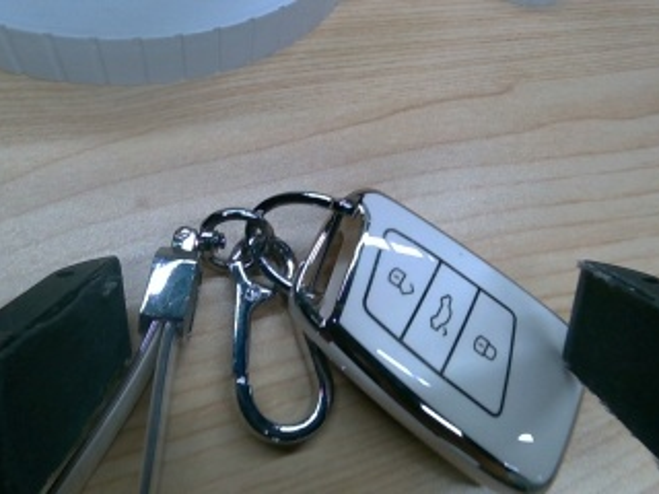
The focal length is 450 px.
Q: Along the viewing direction, how far away is the chrome-ended strap located at [157, 340]?
A: 8.1 cm.
Q: What's nearer the camera in this picture, pixel [577, 445] or pixel [443, 441]?
A: Pixel [443, 441].
Q: If I'm looking through this camera, how far away is pixel [103, 138]?
A: 11.0 cm.
Q: Estimate the camera's range to the car key fob located at [435, 334].
A: 9.1 cm.
Q: What's the camera depth reading for the metal clasp located at [276, 348]?
A: 10.1 cm.
Q: Distance of pixel [569, 99] from the lens?
A: 15.6 cm.
Q: Does pixel [320, 447] or pixel [211, 99] sit farther from the camera?
A: Pixel [211, 99].
